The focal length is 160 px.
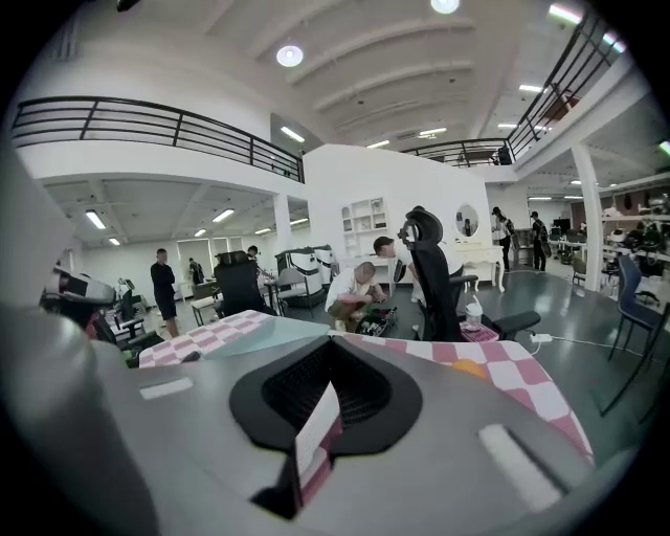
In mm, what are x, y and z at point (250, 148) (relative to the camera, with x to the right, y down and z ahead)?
(-1813, -2551, 2809)

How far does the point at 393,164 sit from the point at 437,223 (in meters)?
3.124

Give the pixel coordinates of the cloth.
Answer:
[503, 360]

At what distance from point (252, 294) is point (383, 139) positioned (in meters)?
8.588

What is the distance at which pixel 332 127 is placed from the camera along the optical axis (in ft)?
18.927

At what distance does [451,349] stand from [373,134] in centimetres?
885.0

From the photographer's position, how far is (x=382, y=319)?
1.797 meters

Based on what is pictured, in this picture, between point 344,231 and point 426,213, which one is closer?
point 426,213

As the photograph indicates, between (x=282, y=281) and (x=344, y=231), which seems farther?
(x=344, y=231)

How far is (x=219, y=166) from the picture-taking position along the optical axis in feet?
7.021

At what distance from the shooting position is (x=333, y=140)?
19.405 ft

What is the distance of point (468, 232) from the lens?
242.6cm

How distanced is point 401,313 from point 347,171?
10.562 ft

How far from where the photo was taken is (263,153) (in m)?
3.327

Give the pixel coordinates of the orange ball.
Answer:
[470, 369]

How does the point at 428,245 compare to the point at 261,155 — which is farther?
the point at 261,155

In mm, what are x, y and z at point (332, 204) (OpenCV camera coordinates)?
(-9, -1418, 3683)

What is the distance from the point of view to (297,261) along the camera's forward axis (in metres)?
2.771

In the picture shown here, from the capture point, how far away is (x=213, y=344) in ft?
1.545
